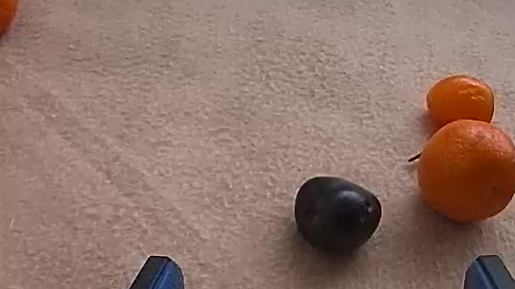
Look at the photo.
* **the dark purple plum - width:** 0.027 meters
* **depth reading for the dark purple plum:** 0.162 meters
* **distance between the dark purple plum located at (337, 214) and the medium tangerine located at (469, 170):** 0.048 meters
